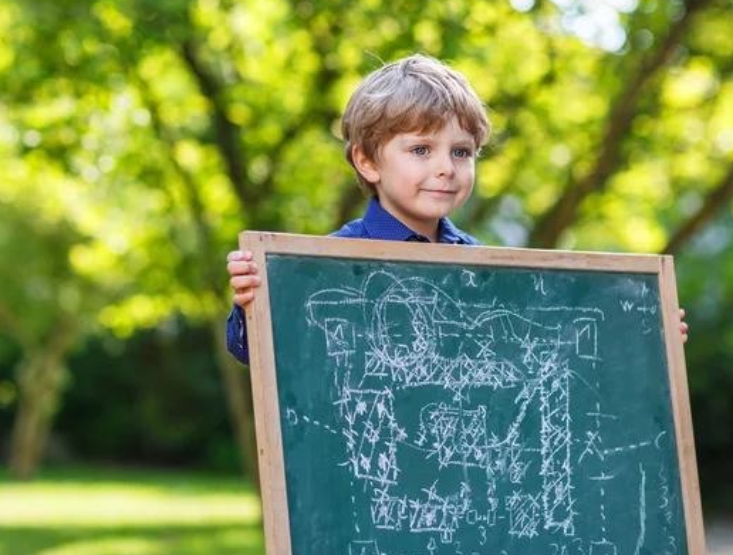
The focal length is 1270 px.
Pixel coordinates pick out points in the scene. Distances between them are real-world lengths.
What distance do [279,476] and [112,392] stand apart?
1165 inches

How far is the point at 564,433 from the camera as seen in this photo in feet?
12.9

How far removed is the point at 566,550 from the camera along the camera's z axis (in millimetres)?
3840

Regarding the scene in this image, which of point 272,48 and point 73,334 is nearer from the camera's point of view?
point 272,48

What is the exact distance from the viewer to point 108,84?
10.1 meters

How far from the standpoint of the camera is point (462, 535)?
3.73 m

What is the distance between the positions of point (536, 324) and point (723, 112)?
9877 mm

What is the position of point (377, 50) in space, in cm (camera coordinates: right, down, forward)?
(8, -171, 957)

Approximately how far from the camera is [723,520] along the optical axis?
19827 millimetres

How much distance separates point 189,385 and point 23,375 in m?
4.57

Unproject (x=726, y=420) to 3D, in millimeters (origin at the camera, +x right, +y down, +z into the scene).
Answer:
(5712, 2276, 20126)

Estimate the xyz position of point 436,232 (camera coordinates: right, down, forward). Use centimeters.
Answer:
(23, -15, 412)

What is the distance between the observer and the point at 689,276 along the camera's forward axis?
58.0ft

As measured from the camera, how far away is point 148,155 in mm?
12360

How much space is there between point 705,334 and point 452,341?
16798mm

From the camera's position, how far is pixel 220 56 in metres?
11.9

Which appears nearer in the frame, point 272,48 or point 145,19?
point 145,19

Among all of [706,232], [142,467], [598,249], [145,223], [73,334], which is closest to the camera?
[145,223]

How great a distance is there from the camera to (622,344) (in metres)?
4.07

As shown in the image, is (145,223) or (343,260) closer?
(343,260)

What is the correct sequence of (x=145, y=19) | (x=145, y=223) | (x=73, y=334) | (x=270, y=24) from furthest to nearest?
1. (x=73, y=334)
2. (x=145, y=223)
3. (x=270, y=24)
4. (x=145, y=19)

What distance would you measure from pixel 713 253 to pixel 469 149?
55.8 ft

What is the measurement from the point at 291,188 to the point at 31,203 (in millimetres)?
12659
